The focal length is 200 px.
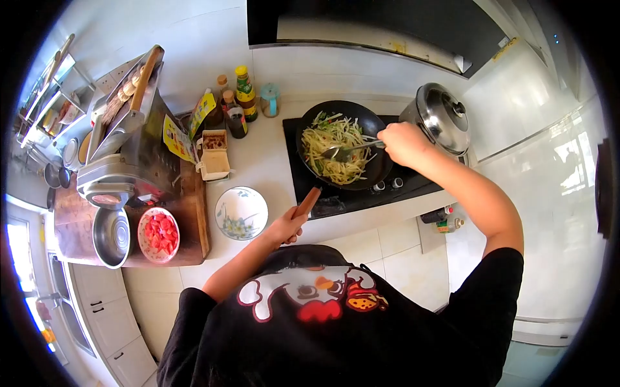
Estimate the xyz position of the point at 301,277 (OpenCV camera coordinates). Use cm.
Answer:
(-0.9, 11.9, 25.0)

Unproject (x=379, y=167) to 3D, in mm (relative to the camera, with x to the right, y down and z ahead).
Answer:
(242, -74, 643)

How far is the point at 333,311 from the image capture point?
7.75 inches

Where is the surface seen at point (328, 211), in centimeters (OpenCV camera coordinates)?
(7.2, 7.7, 70.1)

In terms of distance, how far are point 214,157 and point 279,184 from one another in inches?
9.88

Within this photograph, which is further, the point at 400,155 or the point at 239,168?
the point at 239,168

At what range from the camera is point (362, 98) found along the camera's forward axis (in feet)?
2.639

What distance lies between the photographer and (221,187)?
0.661 m

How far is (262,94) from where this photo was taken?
64.4 cm

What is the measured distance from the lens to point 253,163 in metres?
0.688

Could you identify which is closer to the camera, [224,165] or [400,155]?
[400,155]

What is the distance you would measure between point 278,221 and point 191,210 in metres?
0.357

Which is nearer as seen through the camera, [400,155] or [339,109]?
[400,155]

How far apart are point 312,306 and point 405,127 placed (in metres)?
0.309

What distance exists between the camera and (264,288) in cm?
22.2

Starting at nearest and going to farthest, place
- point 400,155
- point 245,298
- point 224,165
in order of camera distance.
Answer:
point 245,298, point 400,155, point 224,165

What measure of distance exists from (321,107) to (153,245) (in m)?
0.764

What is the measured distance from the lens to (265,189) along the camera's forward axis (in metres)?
0.650

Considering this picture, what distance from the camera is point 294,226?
0.456 m

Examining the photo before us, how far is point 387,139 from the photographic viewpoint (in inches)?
12.96

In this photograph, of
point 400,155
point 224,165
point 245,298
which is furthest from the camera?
point 224,165

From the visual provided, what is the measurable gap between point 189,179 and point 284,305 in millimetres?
594

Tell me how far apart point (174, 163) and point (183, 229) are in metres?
0.222
